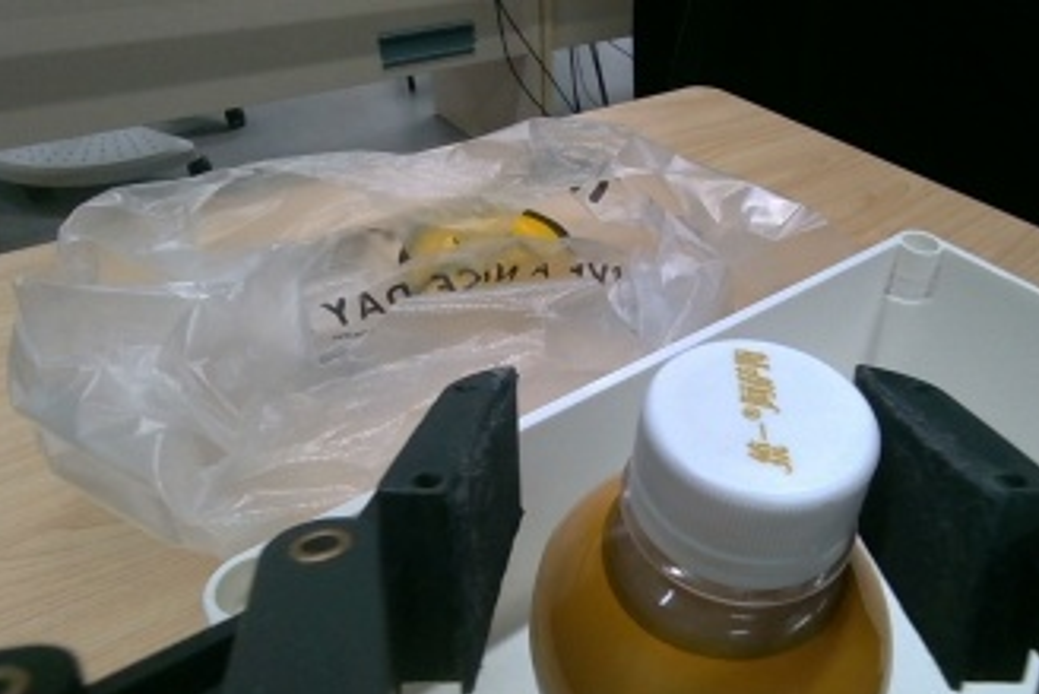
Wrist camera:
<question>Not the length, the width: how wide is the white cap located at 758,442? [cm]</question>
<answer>~2.5 cm</answer>
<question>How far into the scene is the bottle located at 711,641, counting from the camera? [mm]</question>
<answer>~81 mm</answer>
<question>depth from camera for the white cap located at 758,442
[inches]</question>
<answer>~3.0 in</answer>
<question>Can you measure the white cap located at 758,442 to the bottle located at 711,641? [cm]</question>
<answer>~2.5 cm</answer>
